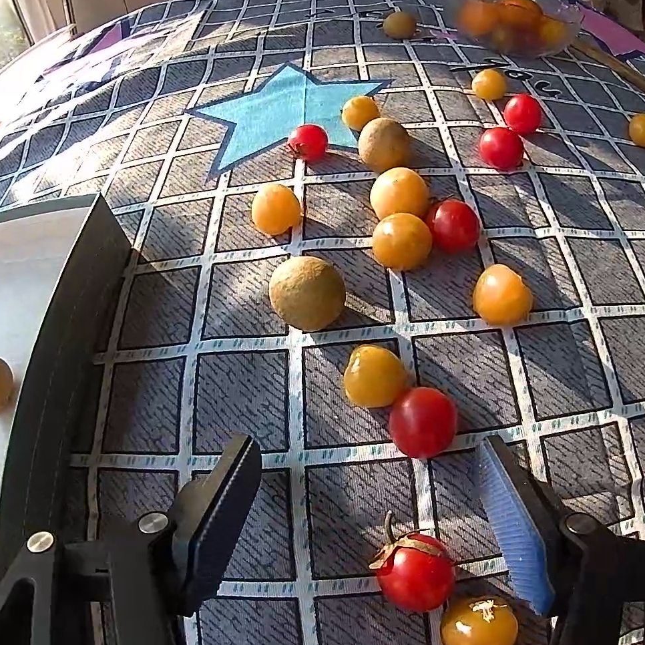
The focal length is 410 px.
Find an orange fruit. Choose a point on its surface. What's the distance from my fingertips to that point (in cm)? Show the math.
Where the fingertips would meet: pixel (364, 442), depth ≈ 13.1 cm
Orange fruit: pixel (400, 238), depth ≈ 15.0 cm
Forward = object depth - fingertip depth = 15.0 - 13.1 = 1.9 cm
Right of the fingertips ≈ 1.3 cm
Down from the fingertips ≈ -7.0 cm
Total distance = sqrt(forward^2 + right^2 + down^2) = sqrt(1.9^2 + 1.3^2 + (-7.0)^2) = 7.4 cm
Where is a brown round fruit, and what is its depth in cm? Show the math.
Location: (307, 290)
Edge pixels: (269, 293), (344, 293)
Size in pixels = 344 - 269 = 75 px
Real size ≈ 2.5 cm
Depth = focal length * real size / size in pixels = 410 * 2.5 / 75 = 13.7 cm
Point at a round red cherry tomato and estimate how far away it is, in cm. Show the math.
Location: (422, 425)
Edge pixels: (398, 447), (448, 397)
Size in pixels = sqrt((448 - 398)^2 + (447 - 397)^2) = 71 px
Real size ≈ 2.1 cm
Depth = focal length * real size / size in pixels = 410 * 2.1 / 71 = 12.1 cm
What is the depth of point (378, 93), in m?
0.23
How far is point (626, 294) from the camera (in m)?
0.16
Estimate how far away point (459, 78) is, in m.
0.24
